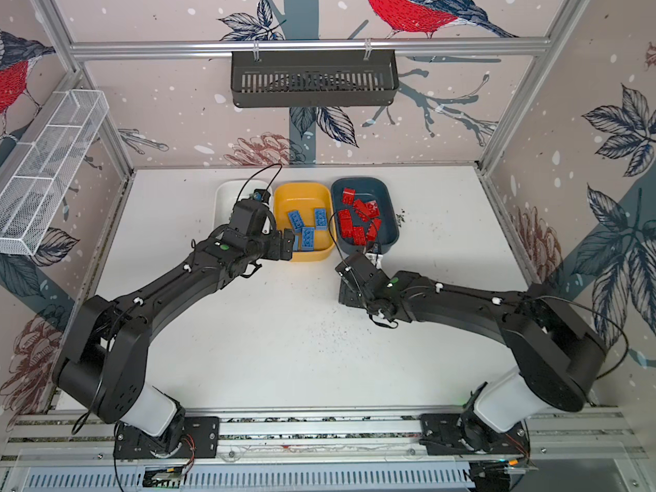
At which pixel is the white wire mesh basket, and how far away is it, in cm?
(16, 223), 70.7 cm
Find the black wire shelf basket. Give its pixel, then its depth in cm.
(285, 79), 108.1 cm
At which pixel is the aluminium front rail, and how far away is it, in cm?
(578, 434), 75.8 cm
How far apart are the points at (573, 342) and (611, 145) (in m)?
0.510
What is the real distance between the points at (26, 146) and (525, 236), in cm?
127.3
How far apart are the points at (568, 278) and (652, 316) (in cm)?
21.5
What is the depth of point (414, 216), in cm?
110.6
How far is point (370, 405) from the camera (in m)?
0.798
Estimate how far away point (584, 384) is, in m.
0.444
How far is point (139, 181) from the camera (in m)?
1.225
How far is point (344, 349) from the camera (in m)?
0.862
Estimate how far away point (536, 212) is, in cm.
101.6
